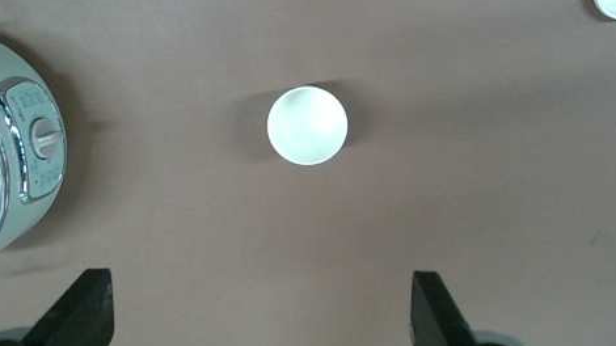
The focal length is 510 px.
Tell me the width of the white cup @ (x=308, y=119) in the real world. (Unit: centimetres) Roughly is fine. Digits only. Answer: 8
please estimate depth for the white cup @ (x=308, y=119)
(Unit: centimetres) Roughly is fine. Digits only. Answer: 49
